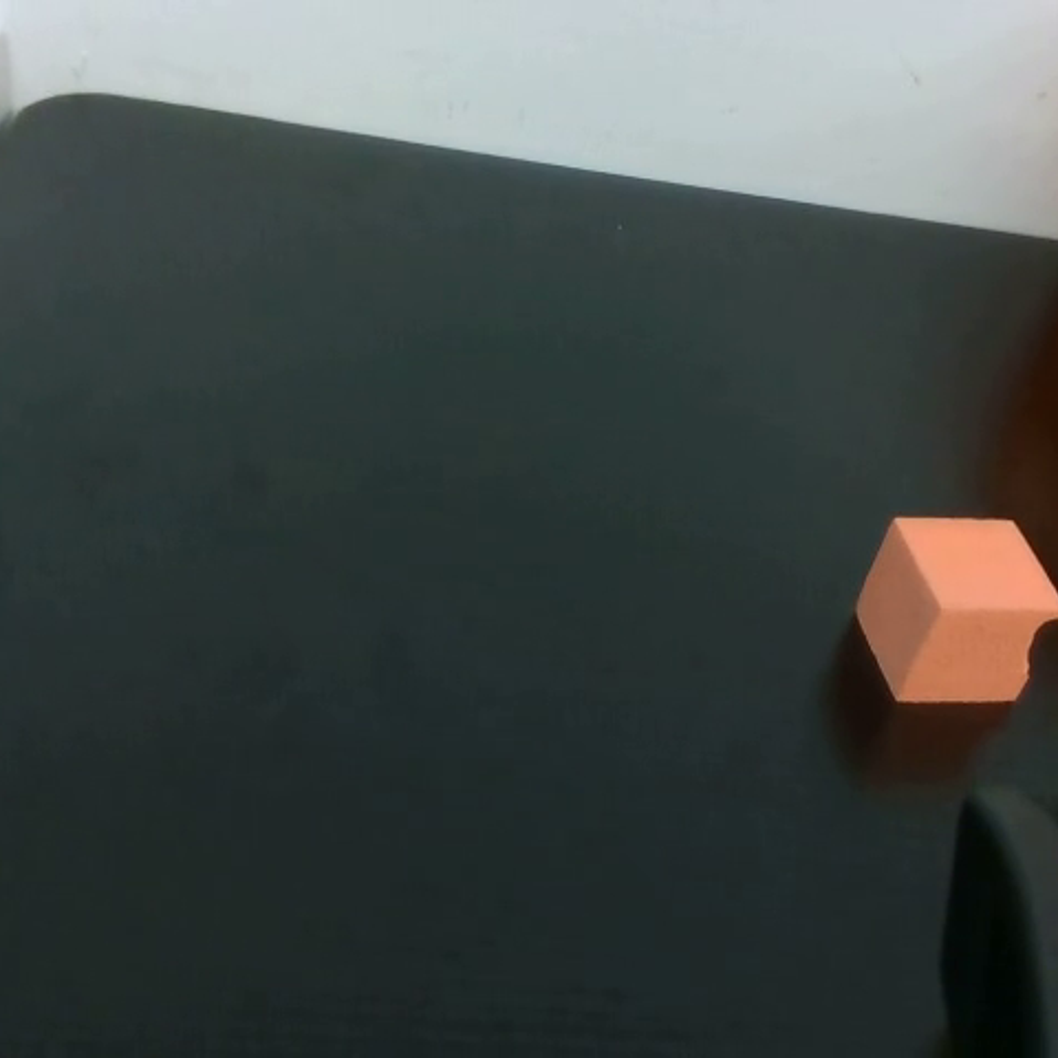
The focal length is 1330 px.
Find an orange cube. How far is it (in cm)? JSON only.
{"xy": [957, 594], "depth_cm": 36.9}
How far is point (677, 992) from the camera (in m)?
0.304
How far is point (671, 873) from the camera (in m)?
0.328
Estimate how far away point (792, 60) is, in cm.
57.4
